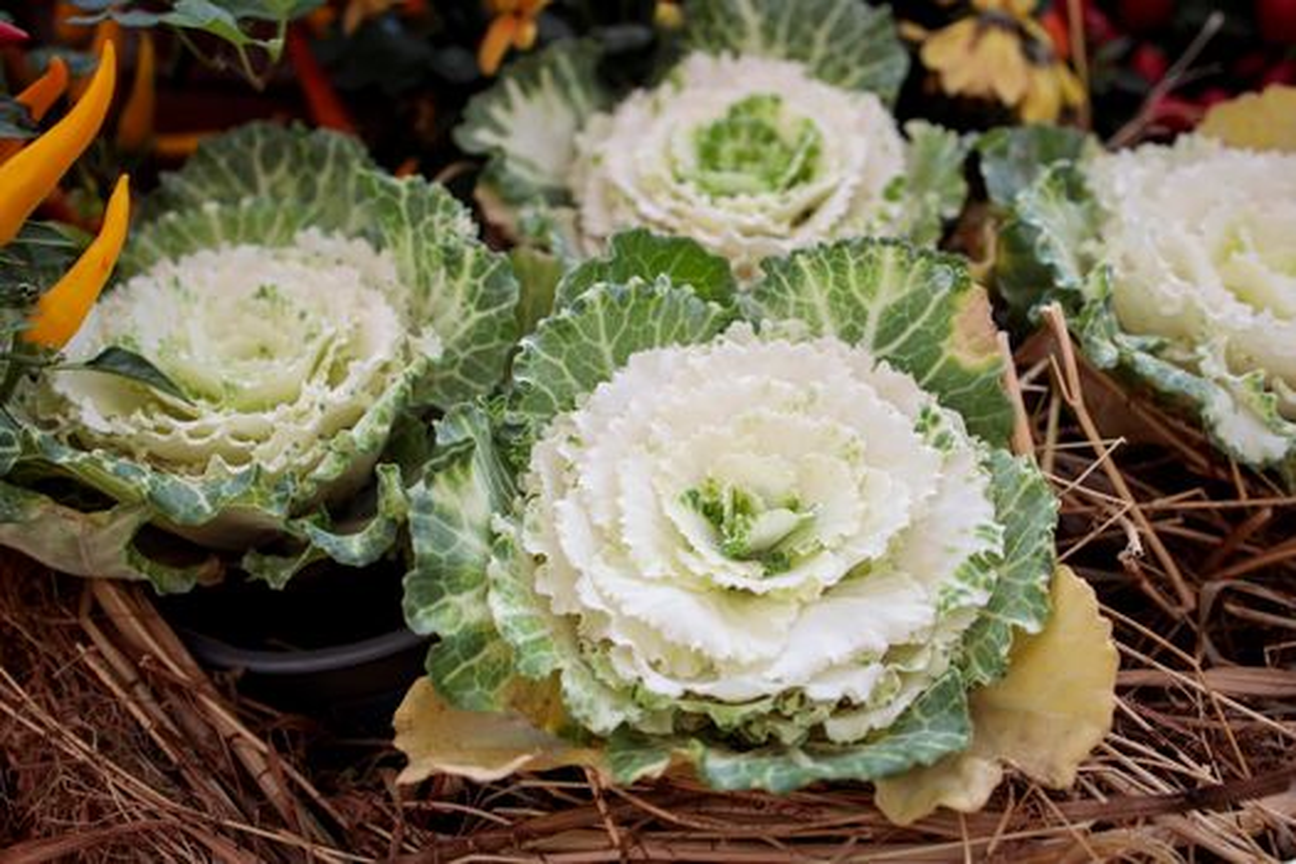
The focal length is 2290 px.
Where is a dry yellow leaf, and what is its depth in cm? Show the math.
Location: (475, 741)
Edges: (393, 724), (601, 761)
Size in the image = sqrt((601 - 393)^2 + (761 - 724)^2) = 211 px
Real size: about 7.8 cm
Depth = focal length * real size / size in the image = 2290 * 7.8 / 211 = 84.7 cm
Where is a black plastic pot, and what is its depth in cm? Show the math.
Location: (309, 643)
Edges: (164, 610), (420, 667)
Size in the image = sqrt((420 - 164)^2 + (667 - 610)^2) = 262 px
Real size: about 11.5 cm
Depth = focal length * real size / size in the image = 2290 * 11.5 / 262 = 100.5 cm
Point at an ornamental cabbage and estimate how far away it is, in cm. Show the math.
Location: (729, 527)
Edges: (418, 630), (1005, 438)
Size in the image = sqrt((1005 - 418)^2 + (630 - 438)^2) = 618 px
Real size: about 23.0 cm
Depth = focal length * real size / size in the image = 2290 * 23.0 / 618 = 85.2 cm
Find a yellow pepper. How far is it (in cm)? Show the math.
Location: (82, 277)
Edges: (43, 346), (129, 178)
Size in the image = sqrt((129 - 43)^2 + (346 - 178)^2) = 189 px
Real size: about 7.4 cm
Depth = focal length * real size / size in the image = 2290 * 7.4 / 189 = 89.7 cm
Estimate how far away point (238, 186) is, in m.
1.097
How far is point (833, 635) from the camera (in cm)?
82.5
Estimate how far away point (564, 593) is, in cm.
84.2
